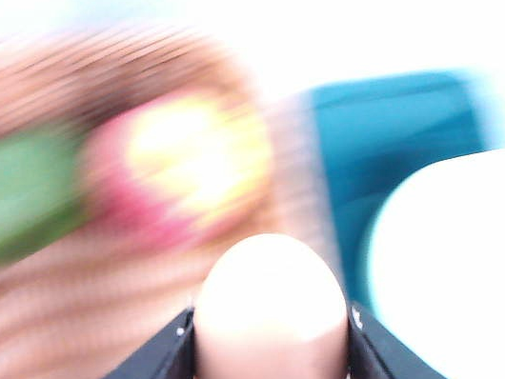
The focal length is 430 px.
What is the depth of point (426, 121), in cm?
32.6
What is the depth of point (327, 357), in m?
0.106
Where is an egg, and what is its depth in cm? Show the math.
Position in the image: (270, 320)
Endpoints: (195, 339), (347, 339)
Apparent span = 347 - 195 = 152 px
Real span ≈ 3.8 cm
Distance from the camera = focal length * real span / apparent span = 430 * 3.8 / 152 = 10.8 cm
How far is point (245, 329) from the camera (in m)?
0.103
